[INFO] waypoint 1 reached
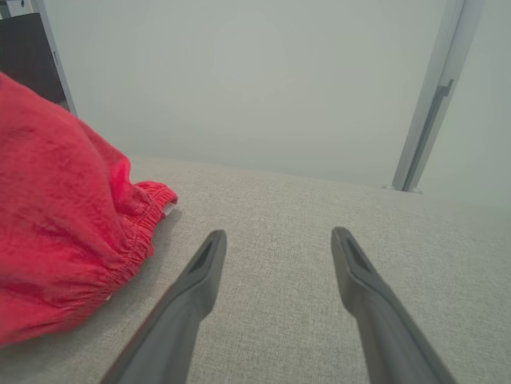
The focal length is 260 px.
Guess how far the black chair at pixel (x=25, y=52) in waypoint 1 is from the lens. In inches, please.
Around 38.4in.
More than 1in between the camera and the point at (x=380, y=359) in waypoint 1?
Yes.
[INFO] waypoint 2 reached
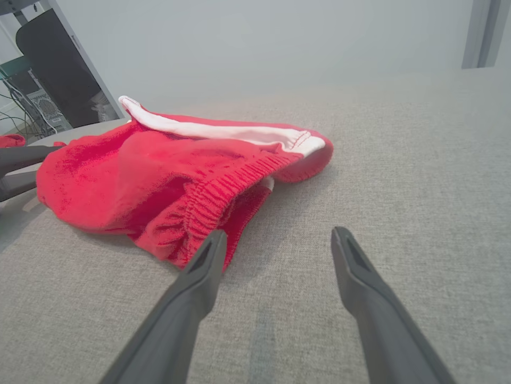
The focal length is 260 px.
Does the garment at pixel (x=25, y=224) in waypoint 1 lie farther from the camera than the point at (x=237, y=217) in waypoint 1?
No.
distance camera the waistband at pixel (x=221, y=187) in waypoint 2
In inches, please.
It's 5.0in away.
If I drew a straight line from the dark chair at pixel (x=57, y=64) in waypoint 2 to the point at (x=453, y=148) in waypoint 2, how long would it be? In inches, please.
About 52.3in, straight-line.
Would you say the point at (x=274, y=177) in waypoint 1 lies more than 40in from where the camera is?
No.
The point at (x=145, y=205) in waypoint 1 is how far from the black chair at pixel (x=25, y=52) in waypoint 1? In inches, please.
45.9in
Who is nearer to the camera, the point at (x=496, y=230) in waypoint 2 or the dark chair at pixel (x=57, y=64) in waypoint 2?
The closer one is the point at (x=496, y=230) in waypoint 2.
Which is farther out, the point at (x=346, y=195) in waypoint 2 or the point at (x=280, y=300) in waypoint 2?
The point at (x=346, y=195) in waypoint 2, it's more distant.
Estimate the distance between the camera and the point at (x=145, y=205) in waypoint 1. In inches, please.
It's about 9.4in away.
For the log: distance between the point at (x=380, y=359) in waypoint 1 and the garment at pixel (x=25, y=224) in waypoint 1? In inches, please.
About 7.4in, straight-line.
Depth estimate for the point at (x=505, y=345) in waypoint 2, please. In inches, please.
3.6in or so.
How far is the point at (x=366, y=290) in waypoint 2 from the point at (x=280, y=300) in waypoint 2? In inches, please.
roughly 2.7in
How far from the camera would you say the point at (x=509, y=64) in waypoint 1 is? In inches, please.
The point at (x=509, y=64) in waypoint 1 sits about 18.9in away.
